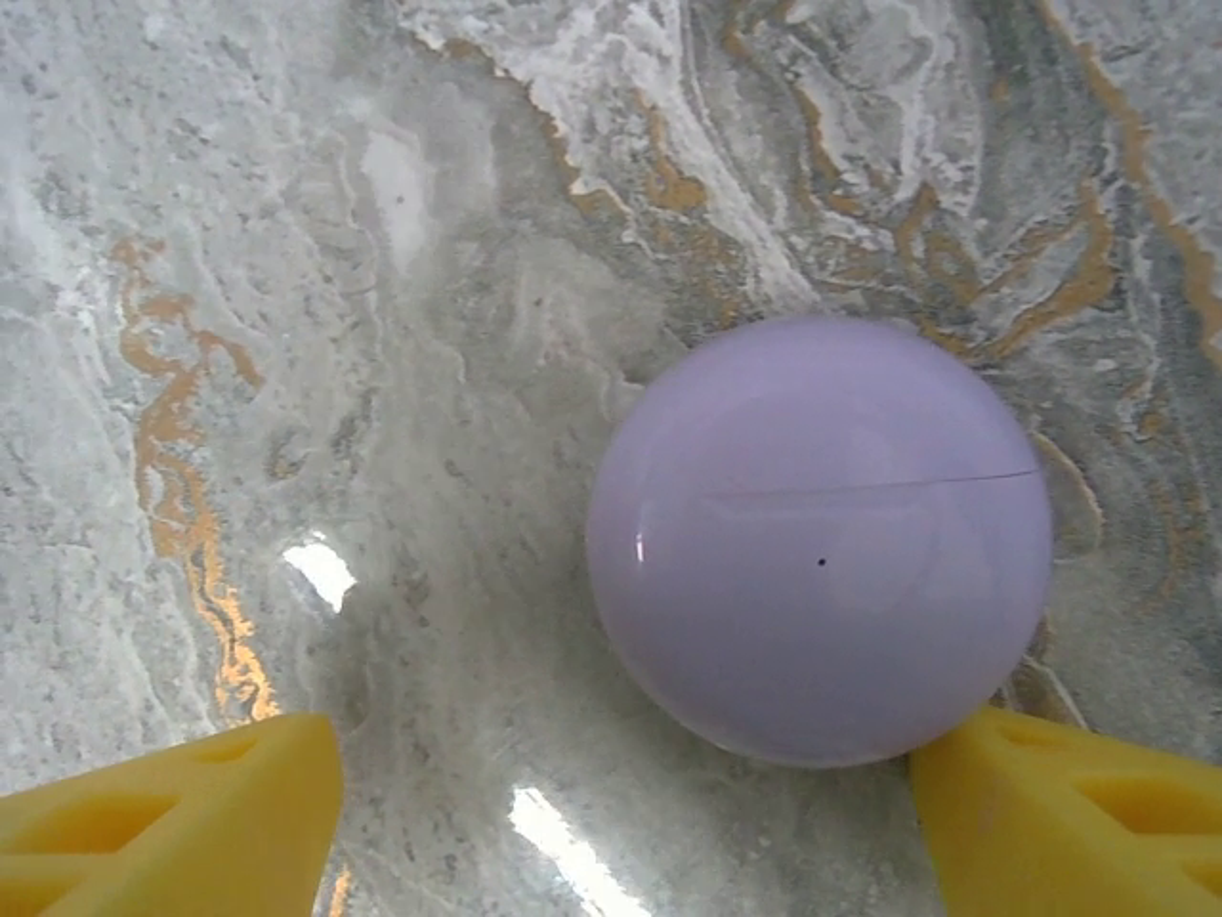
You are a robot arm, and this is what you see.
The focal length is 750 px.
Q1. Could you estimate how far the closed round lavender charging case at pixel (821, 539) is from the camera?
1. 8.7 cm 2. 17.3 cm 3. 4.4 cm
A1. 1.

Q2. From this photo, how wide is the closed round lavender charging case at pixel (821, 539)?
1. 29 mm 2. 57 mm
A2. 2.

